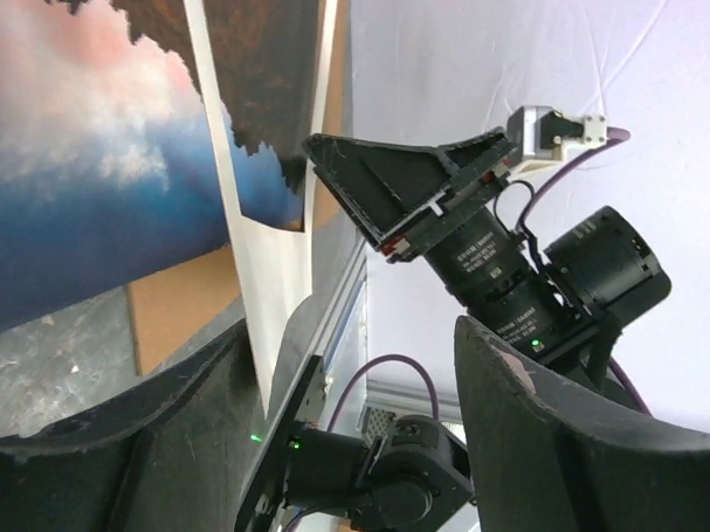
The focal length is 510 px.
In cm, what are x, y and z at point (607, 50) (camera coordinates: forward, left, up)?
(45.8, -23.3, 19.8)

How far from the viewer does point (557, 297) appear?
0.343 m

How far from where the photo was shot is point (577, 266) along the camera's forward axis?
325 mm

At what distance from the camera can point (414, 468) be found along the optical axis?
0.369m

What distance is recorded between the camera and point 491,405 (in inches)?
4.10

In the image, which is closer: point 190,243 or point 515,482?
point 515,482

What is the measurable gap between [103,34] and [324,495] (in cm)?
34.2

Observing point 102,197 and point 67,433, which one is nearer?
point 67,433

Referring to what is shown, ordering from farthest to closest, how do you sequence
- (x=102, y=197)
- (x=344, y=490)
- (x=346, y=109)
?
(x=346, y=109) > (x=344, y=490) > (x=102, y=197)

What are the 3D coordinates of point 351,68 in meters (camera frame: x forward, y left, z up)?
(0.472, 0.003, 0.185)

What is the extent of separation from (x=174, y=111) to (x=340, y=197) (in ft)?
0.411

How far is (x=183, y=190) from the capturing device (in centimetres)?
23.2

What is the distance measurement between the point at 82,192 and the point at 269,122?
6.26 inches

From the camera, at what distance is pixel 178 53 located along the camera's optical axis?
213 mm

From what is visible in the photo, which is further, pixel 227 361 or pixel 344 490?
pixel 344 490

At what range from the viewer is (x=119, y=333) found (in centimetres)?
20.3

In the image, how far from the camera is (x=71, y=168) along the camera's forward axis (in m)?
0.167

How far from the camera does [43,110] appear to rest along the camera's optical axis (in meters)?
0.153

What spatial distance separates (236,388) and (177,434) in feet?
0.119

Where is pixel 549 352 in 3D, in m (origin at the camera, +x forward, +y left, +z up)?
(0.335, -0.130, -0.058)

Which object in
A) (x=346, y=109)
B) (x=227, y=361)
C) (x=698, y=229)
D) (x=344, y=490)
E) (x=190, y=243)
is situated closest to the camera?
(x=227, y=361)

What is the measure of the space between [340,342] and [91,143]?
1.427 feet

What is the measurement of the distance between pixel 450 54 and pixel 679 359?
0.473 meters
